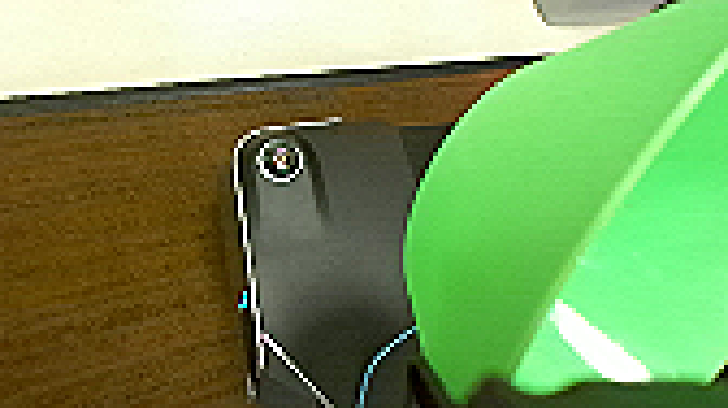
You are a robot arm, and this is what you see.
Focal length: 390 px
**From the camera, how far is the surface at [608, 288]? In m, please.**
Maybe 0.181 m.

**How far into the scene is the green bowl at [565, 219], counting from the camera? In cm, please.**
Approximately 10.8 cm.

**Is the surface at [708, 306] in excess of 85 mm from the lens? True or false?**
True.

